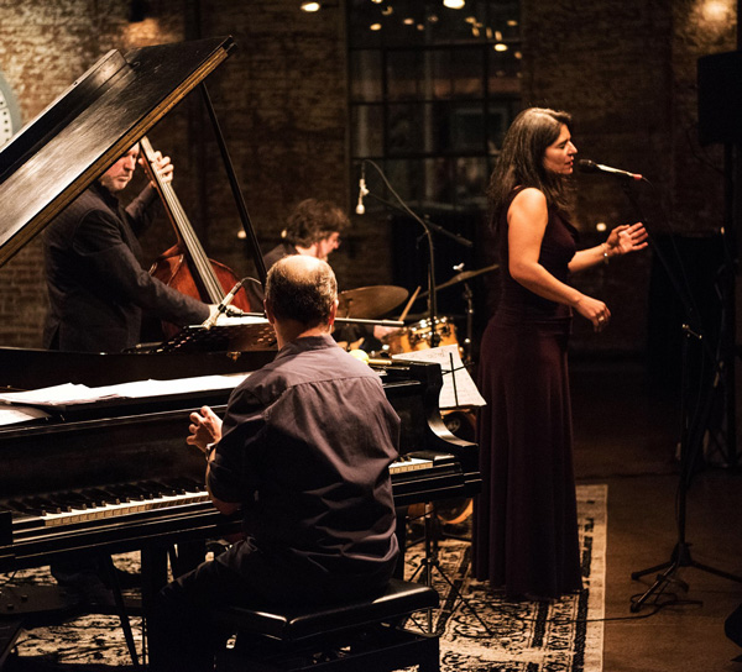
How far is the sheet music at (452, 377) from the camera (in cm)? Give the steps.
Opposite edges: (392, 356), (485, 405)
Real size across the view ≈ 36.1 cm
Size in pixels = √((485 − 392)² + (405 − 356)²) = 105 px
Focal length ≈ 1160 px
Depth = focal length × real size / size in pixels = 1160 × 36.1 / 105 = 398.8 cm
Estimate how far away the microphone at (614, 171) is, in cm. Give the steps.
Opposite edges: (577, 165), (643, 177)
Real size across the view ≈ 24.1 cm
Size in pixels = √((643 − 577)² + (177 − 165)²) = 67 px
Depth = focal length × real size / size in pixels = 1160 × 24.1 / 67 = 417.3 cm
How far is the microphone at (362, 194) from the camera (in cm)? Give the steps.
Opposite edges: (363, 174), (358, 214)
Real size across the view ≈ 22.2 cm
Size in pixels = √((363 − 358)² + (214 − 174)²) = 40 px
Depth = focal length × real size / size in pixels = 1160 × 22.2 / 40 = 643.8 cm
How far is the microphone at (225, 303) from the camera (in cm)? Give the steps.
Opposite edges: (201, 324), (241, 287)
Real size across the view ≈ 16.0 cm
Size in pixels = √((241 − 201)² + (324 − 287)²) = 54 px
Depth = focal length × real size / size in pixels = 1160 × 16.0 / 54 = 343.7 cm
